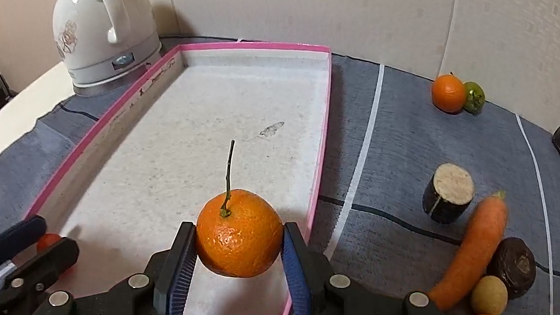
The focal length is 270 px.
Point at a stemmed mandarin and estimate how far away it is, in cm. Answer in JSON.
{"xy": [239, 239], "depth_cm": 10.1}
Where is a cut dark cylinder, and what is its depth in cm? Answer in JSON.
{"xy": [449, 199], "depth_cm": 13.0}
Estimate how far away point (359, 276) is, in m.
0.13
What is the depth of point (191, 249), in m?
0.10
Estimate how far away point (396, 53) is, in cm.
26.3
